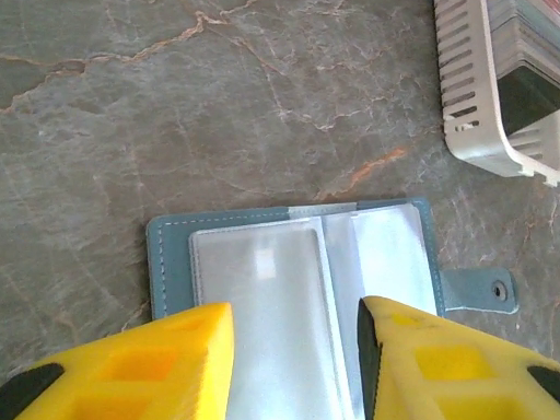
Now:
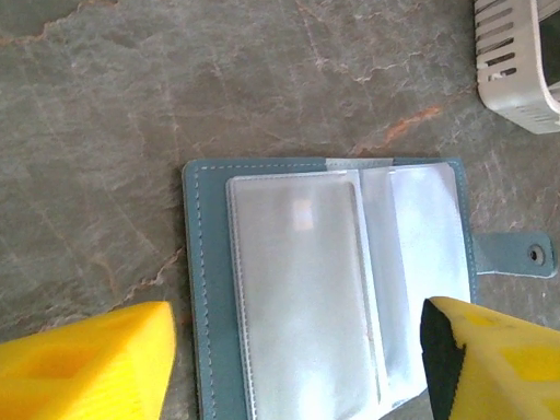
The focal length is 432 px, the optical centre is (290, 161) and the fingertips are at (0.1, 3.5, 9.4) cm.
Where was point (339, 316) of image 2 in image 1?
[304, 360]
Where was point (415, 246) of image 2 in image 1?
[380, 287]
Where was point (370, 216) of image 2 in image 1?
[333, 260]
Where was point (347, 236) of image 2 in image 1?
[311, 281]
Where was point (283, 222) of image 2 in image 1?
[246, 272]
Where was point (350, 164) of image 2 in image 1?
[314, 211]
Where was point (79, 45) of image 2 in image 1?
[46, 114]
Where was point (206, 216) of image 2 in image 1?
[169, 270]
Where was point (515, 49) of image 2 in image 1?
[477, 103]
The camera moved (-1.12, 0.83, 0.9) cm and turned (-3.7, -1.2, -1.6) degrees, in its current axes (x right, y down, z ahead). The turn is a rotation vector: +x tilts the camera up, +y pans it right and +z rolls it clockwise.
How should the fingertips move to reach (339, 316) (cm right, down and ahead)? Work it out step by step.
In image 1: (304, 360)
Lens distortion: small
With the camera's turn undone = (304, 360) rotated by (3.7, 1.2, 1.6) degrees = (308, 328)
Disparity in x = 308 - 339 = -31 px
Pixels from centre = 308 - 290 = 18 px
Depth = (focal length * move right - pixels from centre * move ahead) / disparity = (432 * (-1.12) - 18 * 0.9) / (-31) = (-483.84 - 16.2) / (-31) = -500.04 / (-31) = 16.1 cm
Right of the camera = (x - centre x) * depth / focal length = (339 - 290) * 16.1 / 432 = 1.8 cm
Down from the camera = (y - centre y) * depth / focal length = (316 - 161) * 16.1 / 432 = 5.8 cm
Offset = (right, down, depth) - fingertips = (1.8, 5.8, 16.1) - (0.1, 3.5, 9.4) = (1.7, 2.3, 6.7) cm
Between the fingers? no
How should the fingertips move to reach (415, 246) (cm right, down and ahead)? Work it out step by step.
In image 1: (380, 287)
Lens distortion: small
With the camera's turn undone = (380, 287) rotated by (3.7, 1.2, 1.6) degrees = (385, 260)
Disparity in x = 385 - 415 = -30 px
Pixels from centre = 385 - 290 = 95 px
Depth = (focal length * move right - pixels from centre * move ahead) / disparity = (432 * (-1.12) - 95 * 0.9) / (-30) = (-483.84 - 85.5) / (-30) = -569.34 / (-30) = 19.0 cm
Right of the camera = (x - centre x) * depth / focal length = (415 - 290) * 19.0 / 432 = 5.5 cm
Down from the camera = (y - centre y) * depth / focal length = (246 - 161) * 19.0 / 432 = 3.7 cm
Offset = (right, down, depth) - fingertips = (5.5, 3.7, 19.0) - (0.1, 3.5, 9.4) = (5.4, 0.2, 9.6) cm
Between the fingers? no
